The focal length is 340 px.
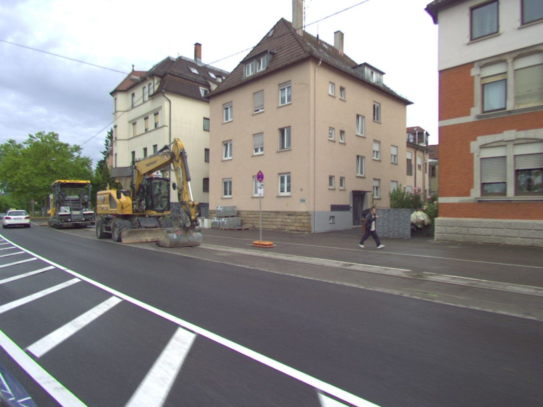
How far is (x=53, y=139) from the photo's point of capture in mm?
52395

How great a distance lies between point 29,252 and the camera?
13287 millimetres

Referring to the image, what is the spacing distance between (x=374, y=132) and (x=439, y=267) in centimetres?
1702

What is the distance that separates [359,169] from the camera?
2343 centimetres

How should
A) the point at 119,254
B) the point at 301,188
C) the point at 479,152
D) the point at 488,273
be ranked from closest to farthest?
the point at 488,273 < the point at 119,254 < the point at 479,152 < the point at 301,188

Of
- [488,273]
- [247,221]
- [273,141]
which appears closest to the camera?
[488,273]

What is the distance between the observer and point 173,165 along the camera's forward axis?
1441 centimetres

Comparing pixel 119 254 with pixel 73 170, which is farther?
pixel 73 170

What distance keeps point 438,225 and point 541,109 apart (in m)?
5.35

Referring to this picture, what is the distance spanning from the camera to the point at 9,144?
68.8 meters

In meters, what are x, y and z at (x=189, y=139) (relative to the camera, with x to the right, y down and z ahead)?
(-8.28, -6.32, 34.22)

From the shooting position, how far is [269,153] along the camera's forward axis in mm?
21902

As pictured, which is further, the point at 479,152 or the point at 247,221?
the point at 247,221

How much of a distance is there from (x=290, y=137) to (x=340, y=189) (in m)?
4.77

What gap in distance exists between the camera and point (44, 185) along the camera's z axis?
49612 mm

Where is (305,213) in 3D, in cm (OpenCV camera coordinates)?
(199, 56, 1969)

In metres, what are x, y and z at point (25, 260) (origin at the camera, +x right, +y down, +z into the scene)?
(-8.03, 1.81, 10.93)

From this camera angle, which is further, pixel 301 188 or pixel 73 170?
pixel 73 170

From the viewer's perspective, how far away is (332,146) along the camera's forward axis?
21095 mm

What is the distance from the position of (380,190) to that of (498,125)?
12.5 meters

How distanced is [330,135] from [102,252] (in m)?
14.3

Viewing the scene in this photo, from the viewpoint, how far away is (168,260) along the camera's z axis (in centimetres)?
1082

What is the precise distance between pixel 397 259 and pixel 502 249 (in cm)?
487
